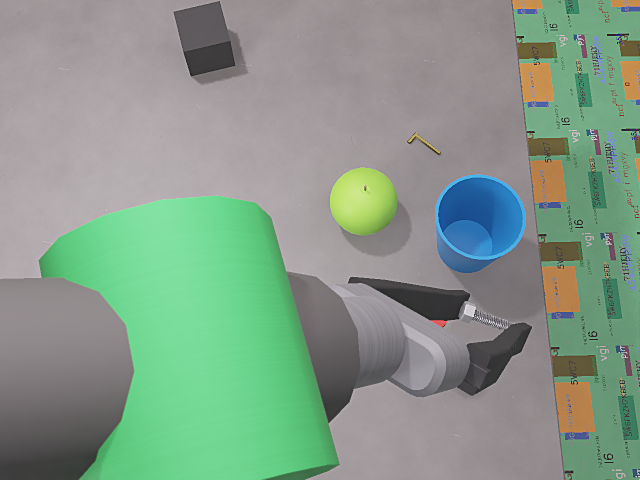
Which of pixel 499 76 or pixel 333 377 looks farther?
pixel 499 76

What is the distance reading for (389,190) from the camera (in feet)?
2.744

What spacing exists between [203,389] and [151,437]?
0.023 m

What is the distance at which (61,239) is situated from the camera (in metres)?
0.306

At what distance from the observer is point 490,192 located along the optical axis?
823 mm

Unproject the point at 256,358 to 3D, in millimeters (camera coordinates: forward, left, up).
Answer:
(291, 22, -41)

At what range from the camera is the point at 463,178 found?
0.804 metres

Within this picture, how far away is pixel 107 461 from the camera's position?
280mm

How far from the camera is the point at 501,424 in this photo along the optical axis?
81.6 centimetres

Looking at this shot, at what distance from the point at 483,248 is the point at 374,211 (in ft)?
0.427

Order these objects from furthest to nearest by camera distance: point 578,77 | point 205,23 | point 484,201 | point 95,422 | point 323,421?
point 578,77
point 205,23
point 484,201
point 323,421
point 95,422

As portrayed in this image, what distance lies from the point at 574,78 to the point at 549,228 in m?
0.341

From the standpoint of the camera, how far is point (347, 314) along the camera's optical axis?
36.6cm

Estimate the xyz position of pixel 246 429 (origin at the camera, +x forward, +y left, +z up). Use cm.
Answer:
(27.9, 2.5, -6.3)

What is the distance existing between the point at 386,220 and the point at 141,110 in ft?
1.009

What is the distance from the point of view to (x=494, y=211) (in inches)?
33.20

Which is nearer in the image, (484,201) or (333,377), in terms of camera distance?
(333,377)

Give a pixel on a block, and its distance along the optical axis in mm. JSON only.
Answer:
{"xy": [204, 38], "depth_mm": 899}
